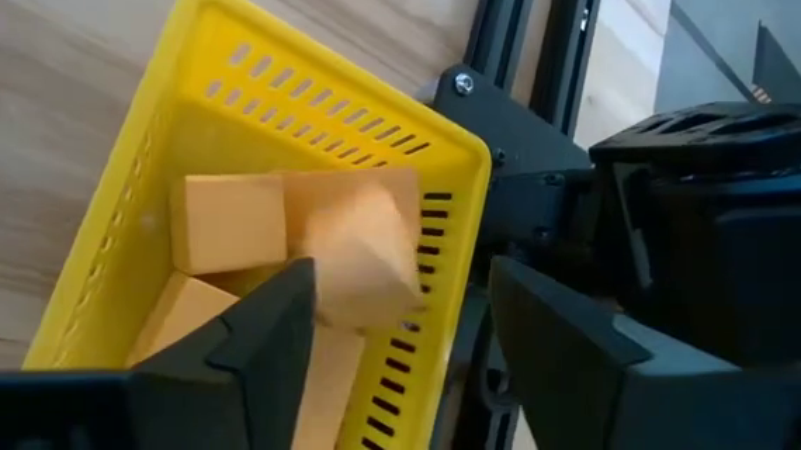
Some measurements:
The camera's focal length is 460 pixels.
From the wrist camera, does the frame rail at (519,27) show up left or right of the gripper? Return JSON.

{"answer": "right"}

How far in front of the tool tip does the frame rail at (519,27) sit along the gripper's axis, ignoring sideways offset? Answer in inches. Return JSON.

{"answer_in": 6.6}

